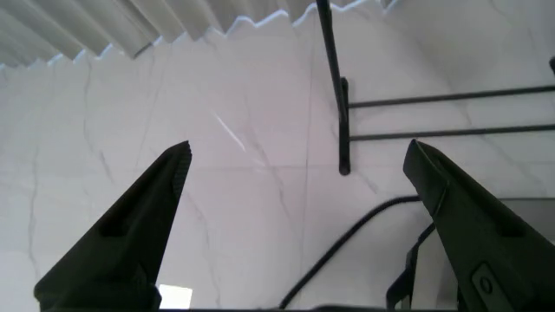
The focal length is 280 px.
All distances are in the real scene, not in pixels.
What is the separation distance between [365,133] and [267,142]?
374 millimetres

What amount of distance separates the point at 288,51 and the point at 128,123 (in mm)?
824

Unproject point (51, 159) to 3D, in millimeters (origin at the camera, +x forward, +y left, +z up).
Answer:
(1346, 1076, -10)

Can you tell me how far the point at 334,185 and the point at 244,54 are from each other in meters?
0.755

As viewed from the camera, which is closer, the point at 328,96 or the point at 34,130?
the point at 328,96

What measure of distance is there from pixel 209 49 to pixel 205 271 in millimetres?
1021

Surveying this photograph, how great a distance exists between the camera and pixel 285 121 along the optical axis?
1148 mm

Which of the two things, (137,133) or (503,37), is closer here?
(503,37)

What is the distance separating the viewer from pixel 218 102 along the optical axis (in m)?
1.264

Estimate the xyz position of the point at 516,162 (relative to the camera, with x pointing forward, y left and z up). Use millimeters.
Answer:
(869, -743, -14)

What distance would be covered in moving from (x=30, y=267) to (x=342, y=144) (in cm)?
132.0

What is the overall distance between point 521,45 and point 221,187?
120.4 centimetres

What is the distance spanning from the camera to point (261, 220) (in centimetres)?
103.0

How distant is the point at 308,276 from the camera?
93.2 cm

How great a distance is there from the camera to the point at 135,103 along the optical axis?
1389 millimetres

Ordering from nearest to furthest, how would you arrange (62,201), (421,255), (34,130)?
1. (421,255)
2. (62,201)
3. (34,130)

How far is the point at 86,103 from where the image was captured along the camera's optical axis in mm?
1476

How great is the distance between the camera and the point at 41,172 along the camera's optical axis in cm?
132.6

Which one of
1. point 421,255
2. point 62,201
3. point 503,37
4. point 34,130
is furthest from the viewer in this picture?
point 34,130

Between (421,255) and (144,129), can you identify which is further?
(144,129)

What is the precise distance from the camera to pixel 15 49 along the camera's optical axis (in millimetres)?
1596

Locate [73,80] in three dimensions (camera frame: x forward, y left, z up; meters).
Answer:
(1.575, 1.138, 0.437)

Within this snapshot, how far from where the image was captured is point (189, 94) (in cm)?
132.4
